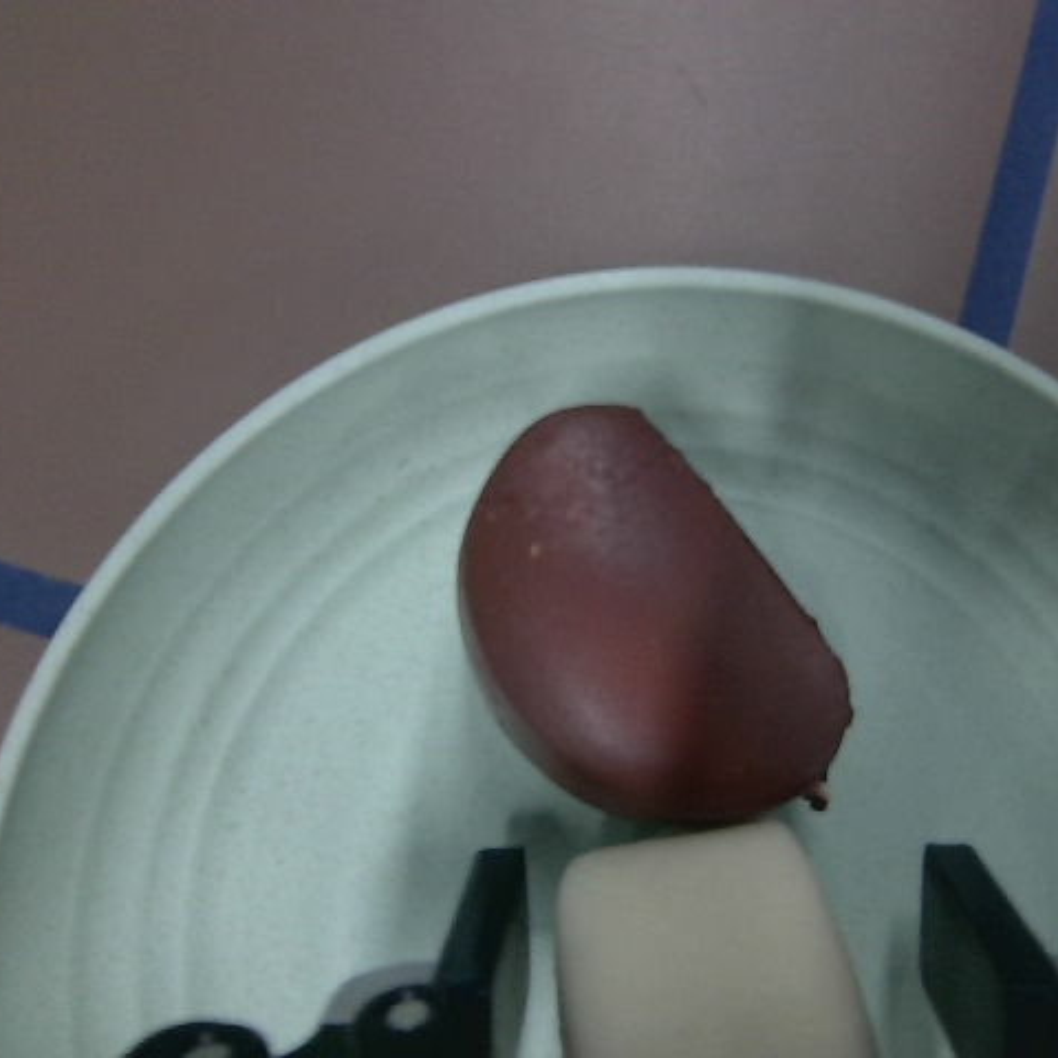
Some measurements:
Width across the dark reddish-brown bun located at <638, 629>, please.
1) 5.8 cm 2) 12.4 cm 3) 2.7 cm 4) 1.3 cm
1
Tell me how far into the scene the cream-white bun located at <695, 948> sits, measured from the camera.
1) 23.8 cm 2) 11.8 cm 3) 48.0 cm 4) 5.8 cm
2
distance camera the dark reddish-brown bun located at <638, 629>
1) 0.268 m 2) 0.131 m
2
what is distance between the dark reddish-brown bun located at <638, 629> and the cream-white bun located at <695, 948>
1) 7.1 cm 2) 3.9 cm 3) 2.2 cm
2
